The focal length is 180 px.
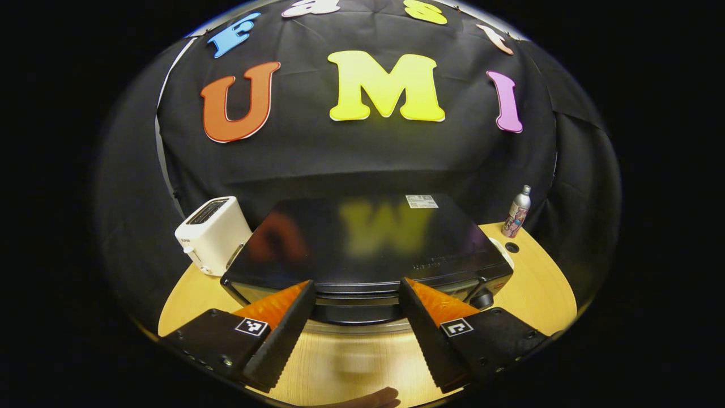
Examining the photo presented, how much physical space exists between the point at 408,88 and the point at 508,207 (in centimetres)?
61.4

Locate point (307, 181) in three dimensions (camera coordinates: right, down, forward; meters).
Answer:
(-0.154, -0.084, 0.505)

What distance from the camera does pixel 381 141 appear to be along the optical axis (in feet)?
1.543

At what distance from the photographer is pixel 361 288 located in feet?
0.440

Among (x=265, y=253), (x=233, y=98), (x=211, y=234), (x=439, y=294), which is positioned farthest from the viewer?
(x=233, y=98)

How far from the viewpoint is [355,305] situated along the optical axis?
135 mm

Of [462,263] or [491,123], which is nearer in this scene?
[462,263]

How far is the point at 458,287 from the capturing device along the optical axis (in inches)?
5.05

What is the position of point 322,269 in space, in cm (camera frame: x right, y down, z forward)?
(-3.5, 6.5, 15.5)

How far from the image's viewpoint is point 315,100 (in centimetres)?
40.6

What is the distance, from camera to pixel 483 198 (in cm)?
54.2

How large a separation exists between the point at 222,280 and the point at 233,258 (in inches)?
11.29

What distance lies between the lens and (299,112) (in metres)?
0.418

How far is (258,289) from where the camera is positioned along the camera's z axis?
13.0cm

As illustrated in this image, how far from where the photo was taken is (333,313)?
0.134 meters

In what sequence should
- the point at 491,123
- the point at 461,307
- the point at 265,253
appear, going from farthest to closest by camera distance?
the point at 491,123
the point at 265,253
the point at 461,307

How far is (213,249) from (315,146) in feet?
1.292

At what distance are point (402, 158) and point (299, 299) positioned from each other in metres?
0.481

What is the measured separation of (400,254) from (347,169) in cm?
38.0

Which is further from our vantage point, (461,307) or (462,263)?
(462,263)

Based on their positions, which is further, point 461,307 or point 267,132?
point 267,132

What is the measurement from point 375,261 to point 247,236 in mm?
459

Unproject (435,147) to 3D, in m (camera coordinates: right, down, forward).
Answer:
(0.223, -0.200, 0.476)
